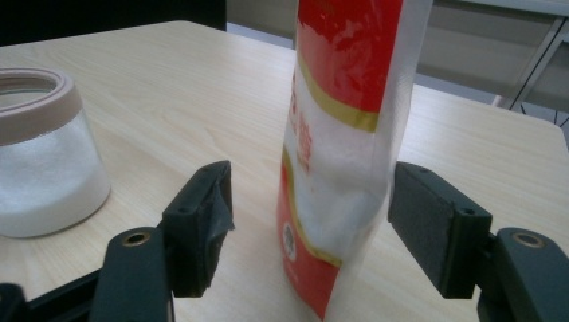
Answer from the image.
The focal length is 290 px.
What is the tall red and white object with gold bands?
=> A plastic bag or pouch
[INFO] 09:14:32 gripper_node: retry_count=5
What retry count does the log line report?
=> 5
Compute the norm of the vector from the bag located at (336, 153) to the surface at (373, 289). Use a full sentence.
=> In the real scene, the bag located at (336, 153) and the surface at (373, 289) are separated by 11.9cm, point to point.
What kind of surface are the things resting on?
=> They are on a light wood-grain tabletop.
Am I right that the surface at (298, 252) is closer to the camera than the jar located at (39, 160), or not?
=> yep
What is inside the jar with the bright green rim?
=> The rim is pinkish beige, not green; the contents look white.
